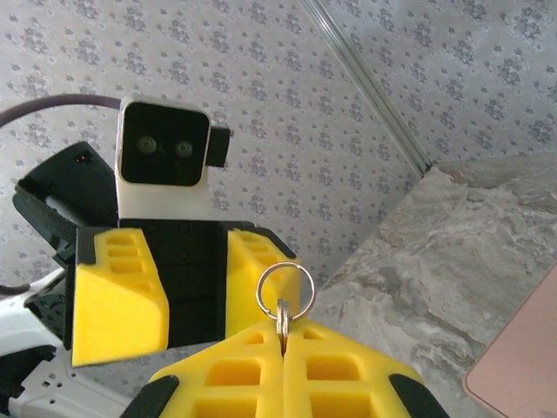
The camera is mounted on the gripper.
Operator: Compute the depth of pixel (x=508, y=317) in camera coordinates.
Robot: roughly 42.7 centimetres
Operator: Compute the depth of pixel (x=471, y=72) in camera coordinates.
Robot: roughly 60.2 centimetres
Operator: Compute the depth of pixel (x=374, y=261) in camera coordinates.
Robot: roughly 71.4 centimetres
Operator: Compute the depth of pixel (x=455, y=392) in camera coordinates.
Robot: roughly 40.0 centimetres
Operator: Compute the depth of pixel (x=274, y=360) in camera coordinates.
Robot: roughly 7.0 centimetres
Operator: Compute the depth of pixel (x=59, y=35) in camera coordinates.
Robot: roughly 63.2 centimetres
